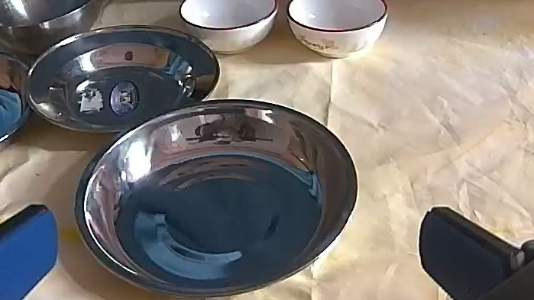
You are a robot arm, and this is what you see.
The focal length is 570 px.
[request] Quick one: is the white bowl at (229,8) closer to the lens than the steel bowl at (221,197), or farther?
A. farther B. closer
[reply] A
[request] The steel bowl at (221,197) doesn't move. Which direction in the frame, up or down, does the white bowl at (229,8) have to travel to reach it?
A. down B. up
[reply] A
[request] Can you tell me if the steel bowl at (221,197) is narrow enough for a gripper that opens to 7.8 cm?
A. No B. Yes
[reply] A
